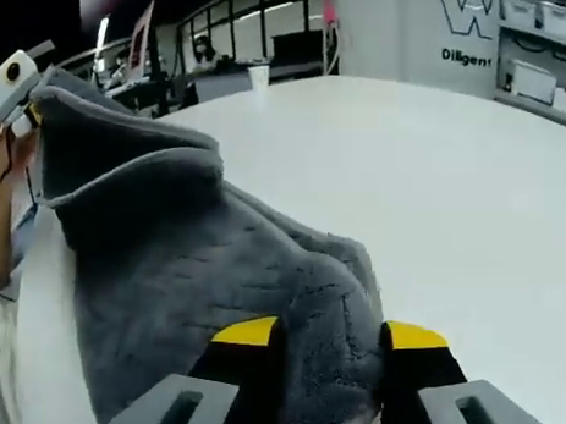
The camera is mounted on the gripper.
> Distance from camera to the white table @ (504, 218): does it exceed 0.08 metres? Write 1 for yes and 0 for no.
1
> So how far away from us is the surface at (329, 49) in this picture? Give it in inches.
93.7 inches
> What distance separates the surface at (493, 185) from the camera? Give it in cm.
20.3 centimetres
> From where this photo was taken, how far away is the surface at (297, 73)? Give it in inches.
94.9 inches
